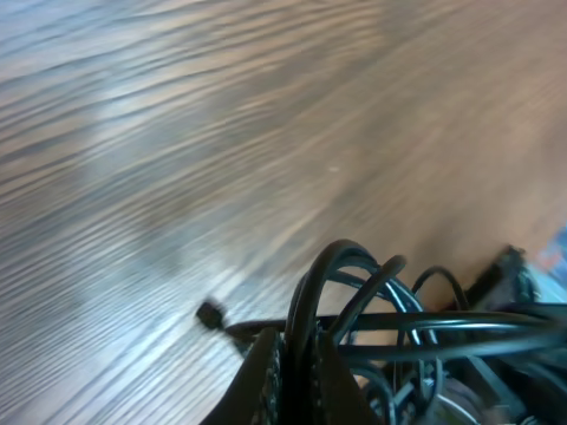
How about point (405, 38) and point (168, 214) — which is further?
point (405, 38)

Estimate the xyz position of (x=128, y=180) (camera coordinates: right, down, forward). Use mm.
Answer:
(-89, -19, 226)

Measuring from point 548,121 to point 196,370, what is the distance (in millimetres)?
485

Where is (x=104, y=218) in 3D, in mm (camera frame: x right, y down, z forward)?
(-102, 4, 224)

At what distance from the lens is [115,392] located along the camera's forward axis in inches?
9.95

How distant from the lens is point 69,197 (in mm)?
213

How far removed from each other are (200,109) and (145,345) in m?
0.16

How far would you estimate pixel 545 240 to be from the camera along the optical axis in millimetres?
525

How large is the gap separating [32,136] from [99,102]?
37 mm

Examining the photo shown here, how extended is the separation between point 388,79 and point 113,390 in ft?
0.99

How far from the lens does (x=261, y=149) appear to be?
26.5 cm

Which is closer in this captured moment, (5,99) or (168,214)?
(5,99)

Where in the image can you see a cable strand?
[330,278]

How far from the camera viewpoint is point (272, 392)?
6.6 centimetres

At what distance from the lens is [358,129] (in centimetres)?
30.4

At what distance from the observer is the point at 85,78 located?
203 mm

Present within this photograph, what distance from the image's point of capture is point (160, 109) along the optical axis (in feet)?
0.74

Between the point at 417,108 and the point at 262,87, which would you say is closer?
the point at 262,87
